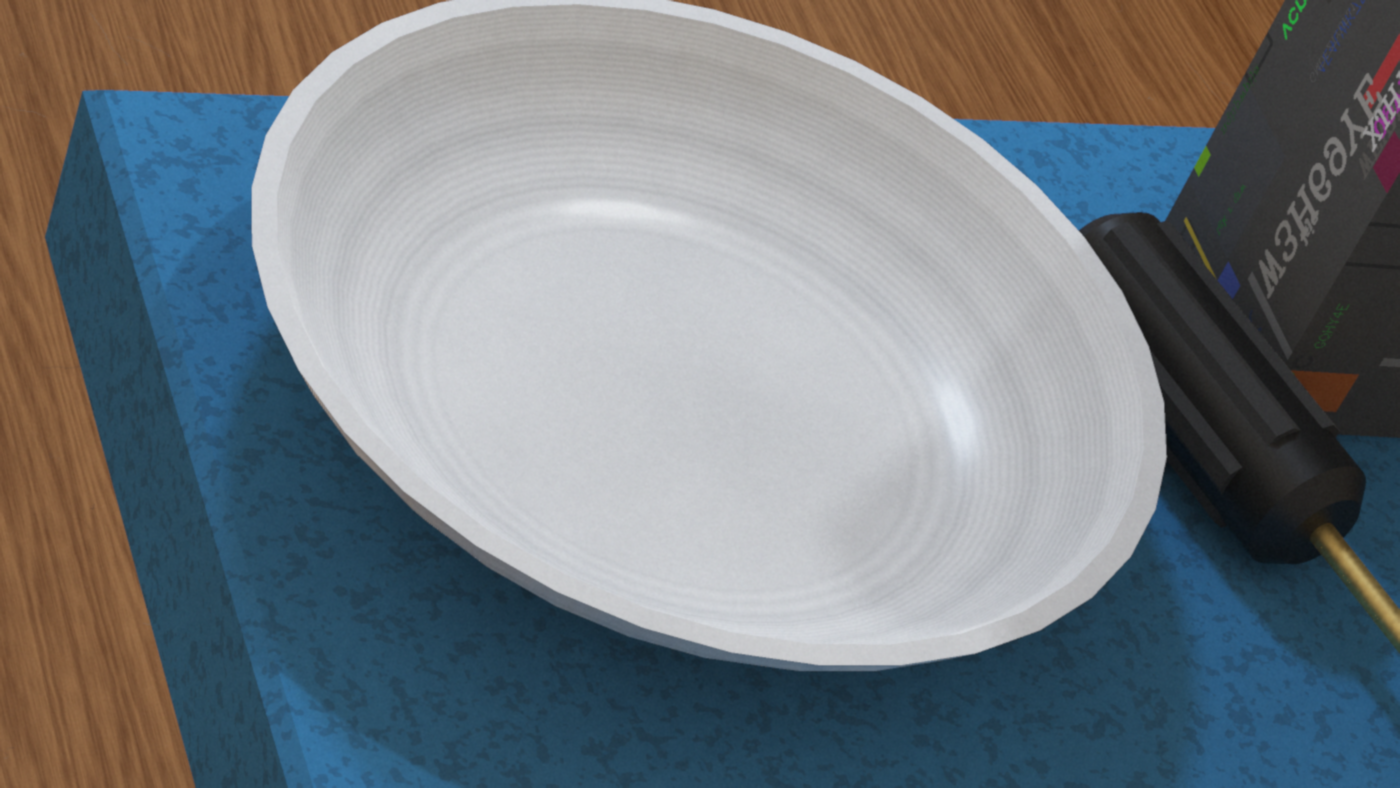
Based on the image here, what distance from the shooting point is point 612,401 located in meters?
0.42

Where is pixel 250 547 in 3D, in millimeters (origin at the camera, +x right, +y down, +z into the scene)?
(-51, 18, 393)

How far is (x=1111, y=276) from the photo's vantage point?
45.6 centimetres

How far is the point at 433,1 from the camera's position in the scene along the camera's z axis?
63.54 inches

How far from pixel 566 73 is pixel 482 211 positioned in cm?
2.4

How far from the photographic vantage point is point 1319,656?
43.8 centimetres

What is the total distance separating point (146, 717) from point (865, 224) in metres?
0.84

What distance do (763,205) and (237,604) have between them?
0.338ft

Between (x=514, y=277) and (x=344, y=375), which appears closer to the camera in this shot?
(x=344, y=375)

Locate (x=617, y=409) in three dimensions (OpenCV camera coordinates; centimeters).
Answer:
(-1.0, 0.2, 42.3)

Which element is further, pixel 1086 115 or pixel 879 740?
pixel 1086 115

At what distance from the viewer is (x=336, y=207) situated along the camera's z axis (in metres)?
0.42

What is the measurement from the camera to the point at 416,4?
1608 millimetres

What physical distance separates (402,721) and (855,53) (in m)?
1.33

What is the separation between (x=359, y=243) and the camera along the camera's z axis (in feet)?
1.38

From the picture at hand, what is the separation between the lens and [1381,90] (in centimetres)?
44.0

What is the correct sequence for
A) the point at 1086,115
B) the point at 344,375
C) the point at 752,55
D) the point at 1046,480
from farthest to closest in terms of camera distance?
the point at 1086,115 → the point at 752,55 → the point at 1046,480 → the point at 344,375
